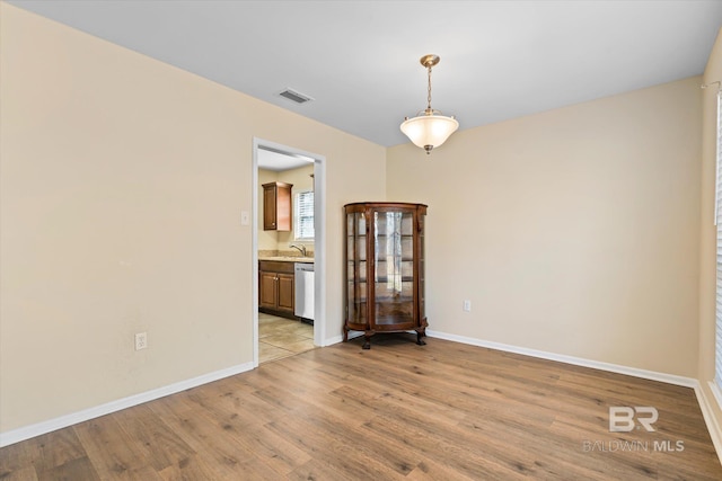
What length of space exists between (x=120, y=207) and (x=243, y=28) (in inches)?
56.3

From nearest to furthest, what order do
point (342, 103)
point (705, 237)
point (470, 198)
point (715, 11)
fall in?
point (715, 11) < point (705, 237) < point (342, 103) < point (470, 198)

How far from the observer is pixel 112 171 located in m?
2.42

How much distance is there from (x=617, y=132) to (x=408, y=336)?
293 cm

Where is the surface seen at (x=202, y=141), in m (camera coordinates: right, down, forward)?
(-1.26, -0.79, 2.88)

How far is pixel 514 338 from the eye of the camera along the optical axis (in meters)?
3.73

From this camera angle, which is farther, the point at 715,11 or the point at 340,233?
the point at 340,233

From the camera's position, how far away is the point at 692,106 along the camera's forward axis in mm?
2824

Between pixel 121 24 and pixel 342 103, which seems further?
pixel 342 103

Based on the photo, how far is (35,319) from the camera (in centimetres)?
212

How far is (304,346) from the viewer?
397 cm

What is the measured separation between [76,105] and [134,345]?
5.28ft

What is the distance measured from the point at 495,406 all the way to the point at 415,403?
554mm

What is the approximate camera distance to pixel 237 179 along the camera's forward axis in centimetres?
312

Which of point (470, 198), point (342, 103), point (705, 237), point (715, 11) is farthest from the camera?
point (470, 198)

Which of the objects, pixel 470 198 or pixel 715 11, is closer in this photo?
pixel 715 11

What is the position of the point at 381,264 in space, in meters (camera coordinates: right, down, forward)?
(0.23, 0.26, 4.05)

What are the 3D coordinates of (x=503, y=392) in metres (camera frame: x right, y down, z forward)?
(1.08, 1.15, 2.74)

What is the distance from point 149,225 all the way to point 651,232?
392cm

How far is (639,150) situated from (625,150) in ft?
0.31

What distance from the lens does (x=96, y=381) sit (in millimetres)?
2348

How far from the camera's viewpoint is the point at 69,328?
2236mm

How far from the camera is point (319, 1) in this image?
197 cm
